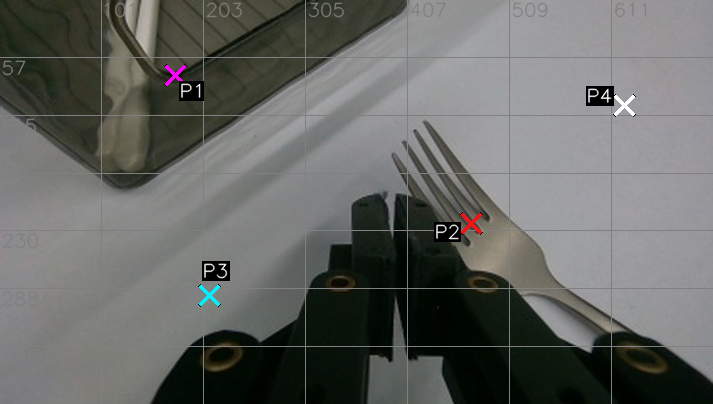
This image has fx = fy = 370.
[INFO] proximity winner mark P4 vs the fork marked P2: The fork marked P2
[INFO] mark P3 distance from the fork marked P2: 87 millimetres
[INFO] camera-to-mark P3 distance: 119 millimetres
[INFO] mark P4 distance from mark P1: 166 millimetres
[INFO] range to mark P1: 110 millimetres
